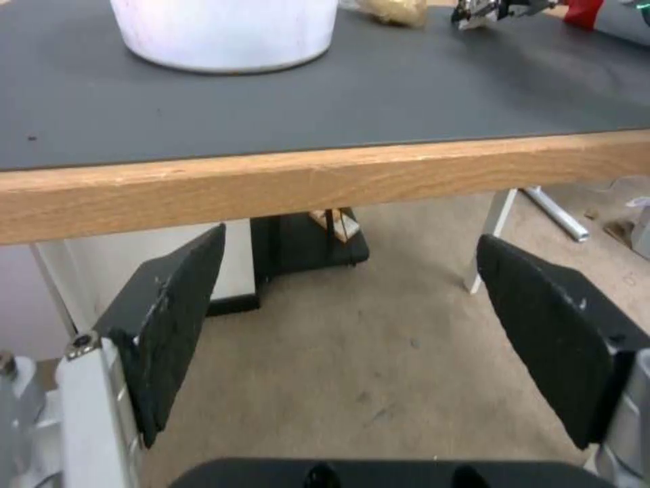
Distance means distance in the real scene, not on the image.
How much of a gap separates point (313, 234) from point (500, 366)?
73.0 cm

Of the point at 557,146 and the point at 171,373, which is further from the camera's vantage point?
the point at 557,146

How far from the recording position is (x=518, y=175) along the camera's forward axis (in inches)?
8.66

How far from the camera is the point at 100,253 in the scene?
0.917 m

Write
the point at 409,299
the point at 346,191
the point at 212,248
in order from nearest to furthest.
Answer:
the point at 212,248, the point at 346,191, the point at 409,299

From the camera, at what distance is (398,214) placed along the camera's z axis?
5.067 ft

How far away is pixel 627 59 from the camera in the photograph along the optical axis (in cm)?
36.8

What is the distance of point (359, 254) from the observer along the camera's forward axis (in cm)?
124.6

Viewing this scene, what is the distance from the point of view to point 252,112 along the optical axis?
0.708 feet

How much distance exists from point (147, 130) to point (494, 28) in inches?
17.58

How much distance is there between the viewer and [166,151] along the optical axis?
17.8cm

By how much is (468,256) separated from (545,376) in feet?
4.622

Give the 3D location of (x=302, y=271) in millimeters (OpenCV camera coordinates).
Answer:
(-83, 73, 1258)

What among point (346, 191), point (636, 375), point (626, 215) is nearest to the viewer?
point (636, 375)

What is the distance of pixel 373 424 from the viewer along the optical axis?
2.907ft

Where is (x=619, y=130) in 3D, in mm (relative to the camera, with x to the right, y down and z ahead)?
(216, -63, 239)

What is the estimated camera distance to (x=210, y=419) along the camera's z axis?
2.899 ft

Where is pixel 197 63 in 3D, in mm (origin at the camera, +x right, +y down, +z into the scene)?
(-94, -101, 243)

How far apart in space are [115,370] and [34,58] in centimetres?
28.4

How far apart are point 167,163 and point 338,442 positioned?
2.651ft

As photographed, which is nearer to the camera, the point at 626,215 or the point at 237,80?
the point at 237,80

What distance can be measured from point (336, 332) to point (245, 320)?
0.304 m

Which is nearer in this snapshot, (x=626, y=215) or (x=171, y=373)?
(x=171, y=373)
